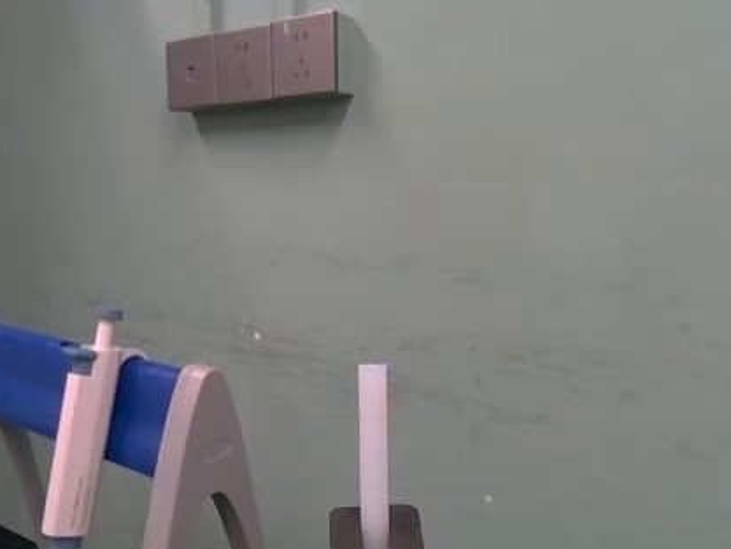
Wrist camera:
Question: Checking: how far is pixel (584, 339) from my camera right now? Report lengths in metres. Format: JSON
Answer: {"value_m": 0.664}

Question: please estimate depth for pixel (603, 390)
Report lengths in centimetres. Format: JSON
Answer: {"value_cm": 65.9}

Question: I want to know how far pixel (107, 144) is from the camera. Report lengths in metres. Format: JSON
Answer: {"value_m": 0.993}

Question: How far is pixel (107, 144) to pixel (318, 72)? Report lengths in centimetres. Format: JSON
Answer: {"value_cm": 41.1}

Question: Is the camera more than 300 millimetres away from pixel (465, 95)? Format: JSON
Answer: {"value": true}

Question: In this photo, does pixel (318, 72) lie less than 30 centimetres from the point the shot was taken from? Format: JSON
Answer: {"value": false}

